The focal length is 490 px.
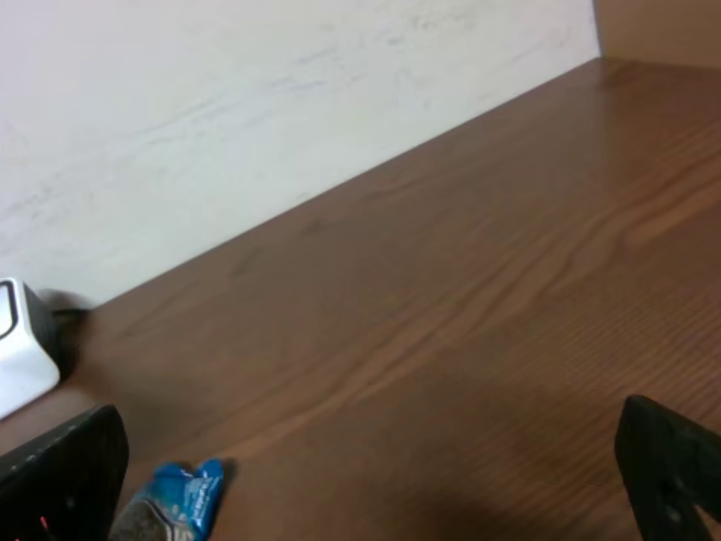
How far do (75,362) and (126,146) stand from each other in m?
0.234

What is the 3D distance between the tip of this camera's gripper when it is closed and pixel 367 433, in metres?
0.210

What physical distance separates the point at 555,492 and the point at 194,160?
48.6 cm

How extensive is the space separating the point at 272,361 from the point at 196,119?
0.303 m

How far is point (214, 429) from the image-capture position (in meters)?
0.347

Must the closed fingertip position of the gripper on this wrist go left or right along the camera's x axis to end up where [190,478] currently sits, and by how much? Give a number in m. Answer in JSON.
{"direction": "left", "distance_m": 0.103}

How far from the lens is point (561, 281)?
1.112 feet

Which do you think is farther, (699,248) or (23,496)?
(699,248)

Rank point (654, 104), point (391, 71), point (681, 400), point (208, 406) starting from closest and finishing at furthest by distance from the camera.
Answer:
point (681, 400)
point (208, 406)
point (654, 104)
point (391, 71)

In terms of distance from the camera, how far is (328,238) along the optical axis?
0.517m

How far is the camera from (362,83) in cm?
57.3

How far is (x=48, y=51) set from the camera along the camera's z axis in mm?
469

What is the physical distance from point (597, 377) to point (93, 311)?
1.789ft

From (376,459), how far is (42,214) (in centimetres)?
46.6

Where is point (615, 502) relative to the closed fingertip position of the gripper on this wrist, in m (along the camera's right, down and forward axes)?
(0.113, 0.069, 0.119)

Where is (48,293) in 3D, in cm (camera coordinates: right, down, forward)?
(-36.4, 2.7, 56.8)

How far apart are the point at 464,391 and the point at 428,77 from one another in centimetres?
43.3

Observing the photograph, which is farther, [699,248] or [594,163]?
[594,163]

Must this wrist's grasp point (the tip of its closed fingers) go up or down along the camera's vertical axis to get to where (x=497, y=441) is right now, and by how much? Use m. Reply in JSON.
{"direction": "down", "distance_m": 0.057}

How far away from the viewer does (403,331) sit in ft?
1.169

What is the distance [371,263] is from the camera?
44.5cm

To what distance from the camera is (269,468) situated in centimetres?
30.1

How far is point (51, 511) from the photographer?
0.074 meters

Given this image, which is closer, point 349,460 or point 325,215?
point 349,460

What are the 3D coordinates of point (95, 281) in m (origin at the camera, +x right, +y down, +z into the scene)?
(-0.315, 0.013, 0.578)

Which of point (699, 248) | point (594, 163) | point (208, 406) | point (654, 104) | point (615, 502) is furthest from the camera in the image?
point (654, 104)

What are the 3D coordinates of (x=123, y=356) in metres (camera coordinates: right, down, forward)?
(-0.230, 0.084, 0.474)
